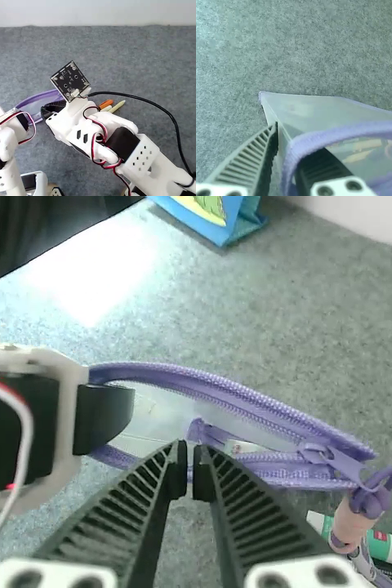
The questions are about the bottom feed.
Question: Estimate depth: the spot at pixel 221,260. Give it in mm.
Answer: Close to 491 millimeters.

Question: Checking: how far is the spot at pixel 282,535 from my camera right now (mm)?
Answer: The spot at pixel 282,535 sits about 86 millimeters away.

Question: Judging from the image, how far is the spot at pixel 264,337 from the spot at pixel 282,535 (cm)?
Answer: Roughly 33.2 centimeters in a straight line.

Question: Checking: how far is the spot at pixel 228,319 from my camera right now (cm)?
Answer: 42.5 centimeters.

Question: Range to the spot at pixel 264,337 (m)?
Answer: Roughly 0.400 meters from the viewpoint.

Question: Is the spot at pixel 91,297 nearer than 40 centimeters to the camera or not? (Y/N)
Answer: N

